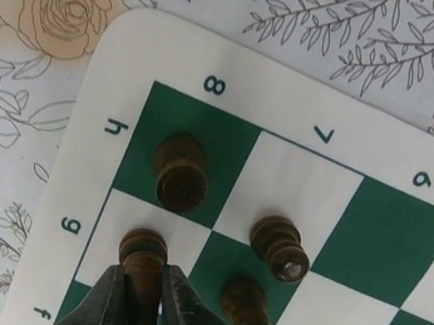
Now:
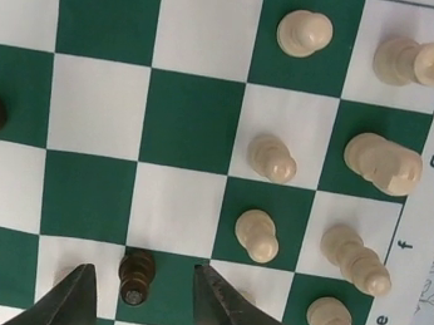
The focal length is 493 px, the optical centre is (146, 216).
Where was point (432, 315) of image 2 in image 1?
out of view
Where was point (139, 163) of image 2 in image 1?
out of view
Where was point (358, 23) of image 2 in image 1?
out of view
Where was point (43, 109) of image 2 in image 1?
out of view
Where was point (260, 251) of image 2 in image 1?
out of view
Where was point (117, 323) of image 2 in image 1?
out of view
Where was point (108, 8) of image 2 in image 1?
out of view
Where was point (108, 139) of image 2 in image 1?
out of view
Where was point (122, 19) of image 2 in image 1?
out of view
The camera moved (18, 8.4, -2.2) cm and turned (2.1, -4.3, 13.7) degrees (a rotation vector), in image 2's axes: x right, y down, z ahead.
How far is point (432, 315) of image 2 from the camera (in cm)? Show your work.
Same point in image 1: out of view, so can't triangulate
Depth by eye ≈ 21.9 cm
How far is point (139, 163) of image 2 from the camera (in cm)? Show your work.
Same point in image 1: out of view, so can't triangulate
Depth by eye ≈ 20.1 cm
